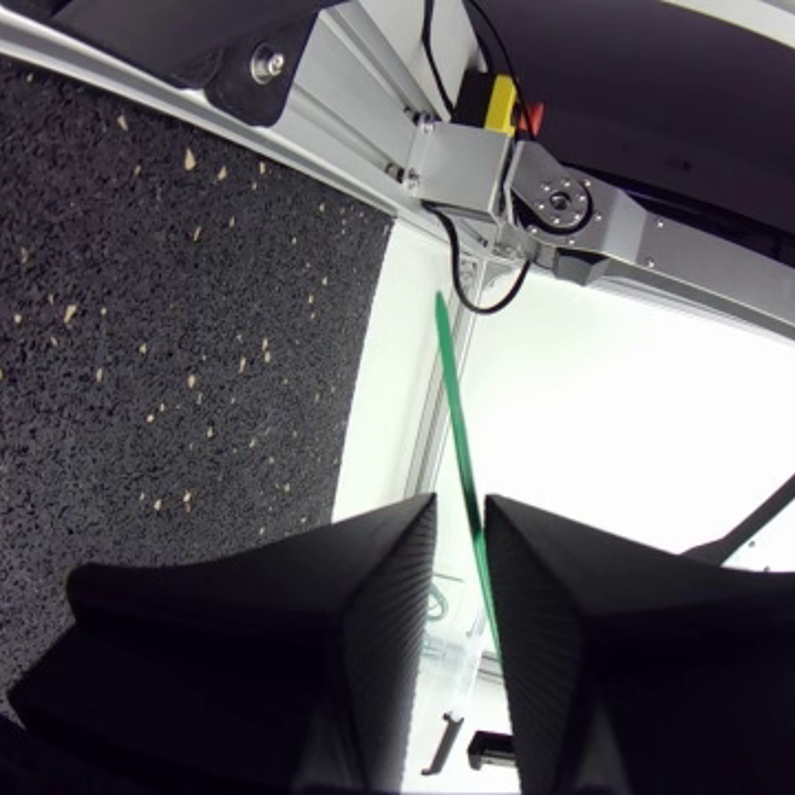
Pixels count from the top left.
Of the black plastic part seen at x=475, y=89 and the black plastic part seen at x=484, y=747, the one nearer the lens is the black plastic part seen at x=484, y=747.
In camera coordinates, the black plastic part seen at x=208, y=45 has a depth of 8.9 cm.
